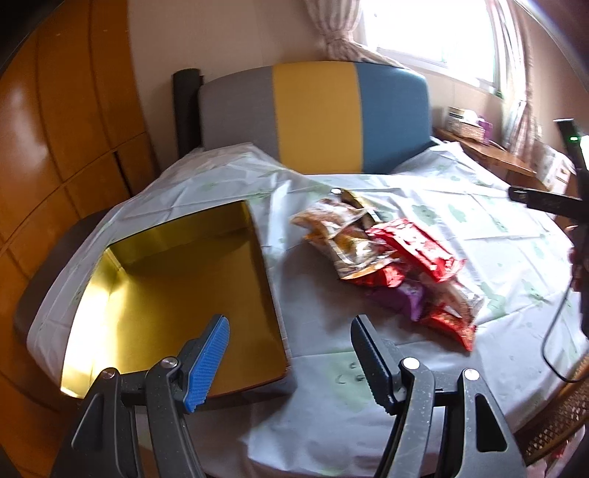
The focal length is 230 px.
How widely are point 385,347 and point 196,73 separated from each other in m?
1.389

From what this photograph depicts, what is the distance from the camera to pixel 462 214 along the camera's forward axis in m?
0.366

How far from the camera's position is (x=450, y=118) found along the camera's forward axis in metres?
0.893

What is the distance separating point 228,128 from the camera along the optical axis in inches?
35.77

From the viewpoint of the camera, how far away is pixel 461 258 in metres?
0.278

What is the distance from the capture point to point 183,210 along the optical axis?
451mm

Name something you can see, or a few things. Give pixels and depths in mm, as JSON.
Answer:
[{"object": "cloth-covered counter", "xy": [423, 199], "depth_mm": 402}, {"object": "gold-lined box", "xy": [177, 294], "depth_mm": 277}]

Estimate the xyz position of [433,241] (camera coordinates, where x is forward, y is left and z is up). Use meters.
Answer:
(0.236, -0.176, 0.018)

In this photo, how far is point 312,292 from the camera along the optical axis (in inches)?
10.26

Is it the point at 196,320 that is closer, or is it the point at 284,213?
the point at 196,320

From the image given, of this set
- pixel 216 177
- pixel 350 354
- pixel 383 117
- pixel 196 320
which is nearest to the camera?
pixel 350 354

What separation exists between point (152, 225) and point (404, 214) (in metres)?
0.513

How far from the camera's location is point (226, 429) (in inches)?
6.04

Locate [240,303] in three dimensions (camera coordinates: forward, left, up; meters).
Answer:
(0.257, 0.057, -0.056)

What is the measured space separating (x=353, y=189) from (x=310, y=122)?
62.7 cm

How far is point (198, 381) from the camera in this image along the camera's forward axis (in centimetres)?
7.1

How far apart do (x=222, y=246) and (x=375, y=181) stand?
1.174ft

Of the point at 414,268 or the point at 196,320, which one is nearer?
the point at 414,268
